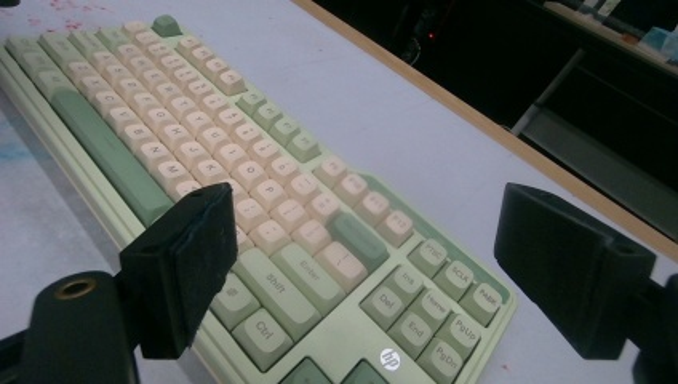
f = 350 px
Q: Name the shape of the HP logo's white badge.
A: Round, like a circle
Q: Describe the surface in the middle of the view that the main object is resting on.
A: It is a flat, pale lavender-grey tabletop with a wood-toned edge.
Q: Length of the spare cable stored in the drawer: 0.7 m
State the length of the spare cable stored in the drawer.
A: 0.7 m
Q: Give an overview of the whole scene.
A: A green and cream keyboard with an HP logo lies at an angle on a pale lavender-grey table. Two black gripper fingers reach in from the lower left and the right. Beyond the table's edge, the background is mostly dark.
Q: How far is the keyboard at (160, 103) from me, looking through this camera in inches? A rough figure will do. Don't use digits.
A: ten inches
